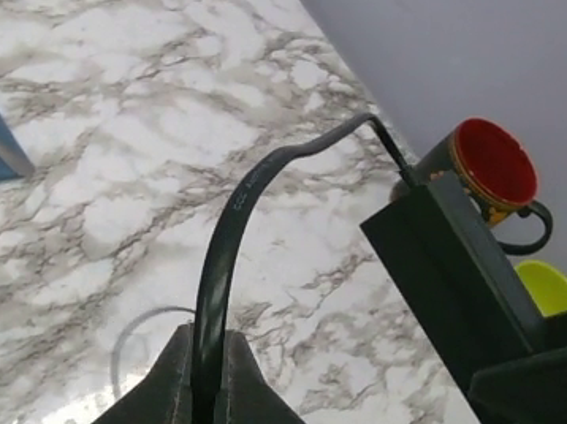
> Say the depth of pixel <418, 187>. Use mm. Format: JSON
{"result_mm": 257}
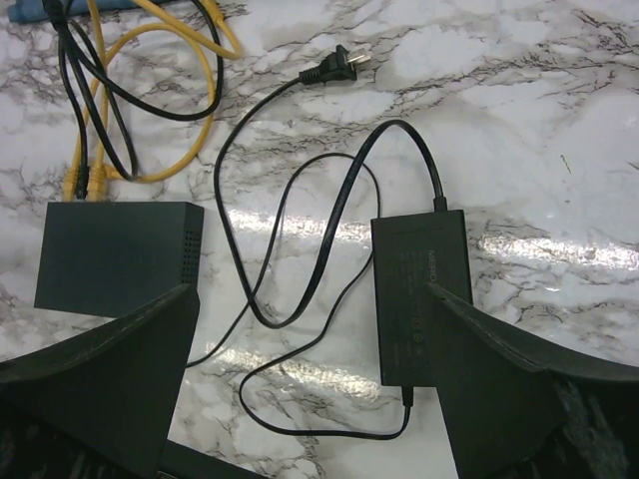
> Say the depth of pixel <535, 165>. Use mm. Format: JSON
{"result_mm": 258}
